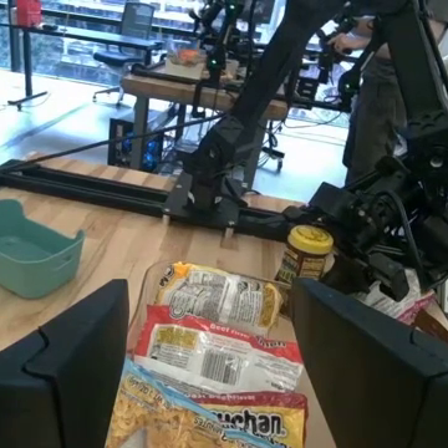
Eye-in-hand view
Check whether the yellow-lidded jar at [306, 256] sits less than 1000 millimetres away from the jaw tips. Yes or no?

Yes.

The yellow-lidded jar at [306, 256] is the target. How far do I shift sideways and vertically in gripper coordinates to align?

143 millimetres to the right, 144 millimetres down.

